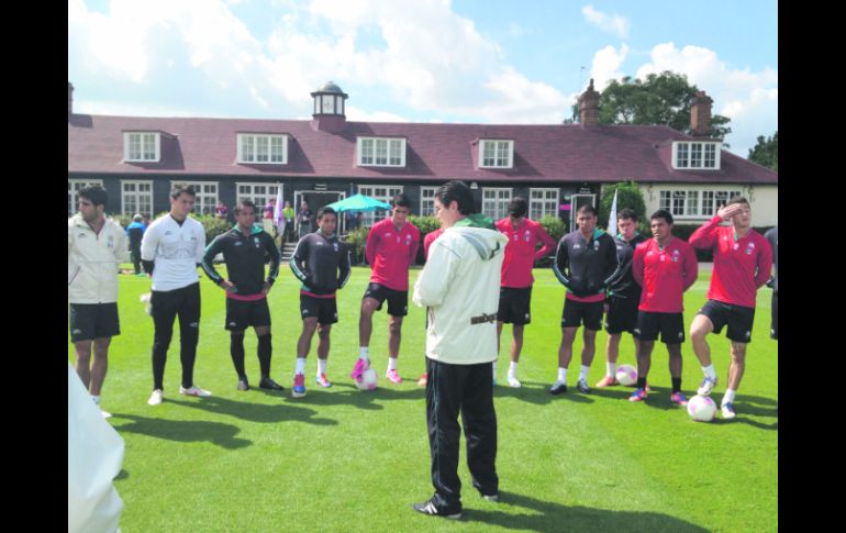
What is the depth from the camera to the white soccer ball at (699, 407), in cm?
677.7
